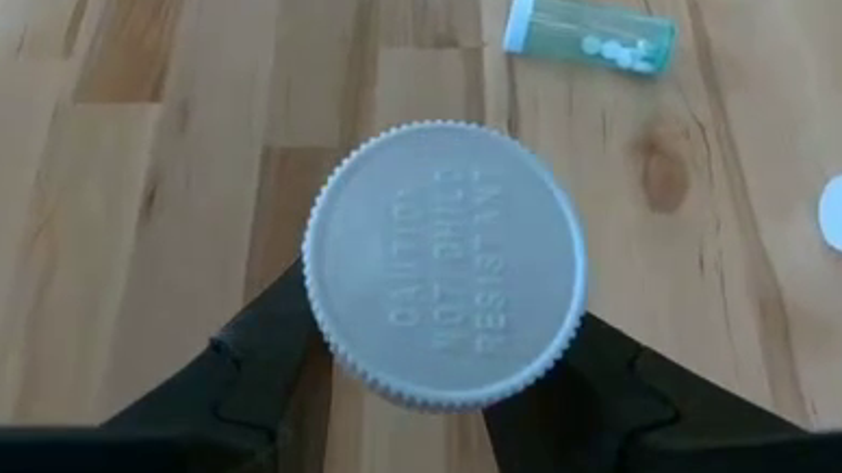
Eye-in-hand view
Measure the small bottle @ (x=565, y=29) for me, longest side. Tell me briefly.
I make the small bottle @ (x=565, y=29) about 6 cm.
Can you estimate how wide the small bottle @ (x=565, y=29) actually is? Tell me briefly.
I'd say 2 cm.
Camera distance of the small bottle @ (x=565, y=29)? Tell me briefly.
The depth is 28 cm.
